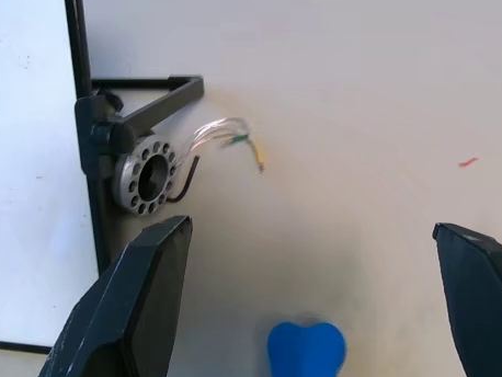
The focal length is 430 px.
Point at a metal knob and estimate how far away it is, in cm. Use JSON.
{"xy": [149, 173], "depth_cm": 20.1}
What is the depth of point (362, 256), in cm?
19.3
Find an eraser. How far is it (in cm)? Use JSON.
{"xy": [306, 364], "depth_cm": 17.1}
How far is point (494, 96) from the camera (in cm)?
21.2
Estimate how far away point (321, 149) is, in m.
0.217
